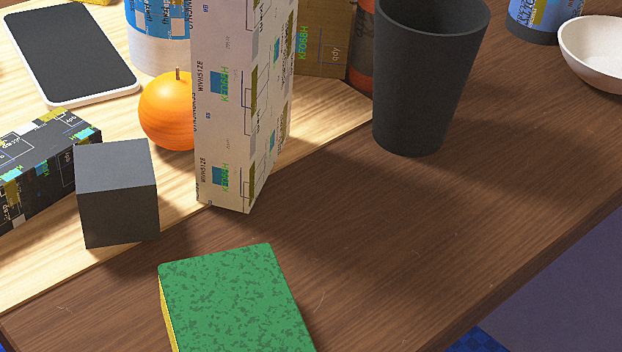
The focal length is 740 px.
1. What's the straight distance from the cup at (x=422, y=69) over to the phone at (x=69, y=56)? Tell me briefly.
It comes to 307 millimeters.
2. Say which is nearer to the lens: the phone at (x=69, y=56) or the spot at (x=272, y=197). Tell me briefly.
The spot at (x=272, y=197) is nearer the lens.
3. Next, the distance between the spot at (x=70, y=138) and the block at (x=116, y=193). Tell me briefly.
The distance is about 74 millimeters.
4. What distance is the cup at (x=422, y=69) from the camera at? Tell me briefly.
I'd estimate 516 millimeters.
5. From where this photo was taken, how far away is the spot at (x=104, y=165)? Tell me briefly.
Roughly 468 millimeters from the viewpoint.
6. The spot at (x=70, y=138): more than 1000 millimeters from the lens or not? Write 1 for yes and 0 for no.
0
7. Let me check the distance from the spot at (x=104, y=165) to the spot at (x=279, y=240). Tell me briefly.
Around 123 millimeters.
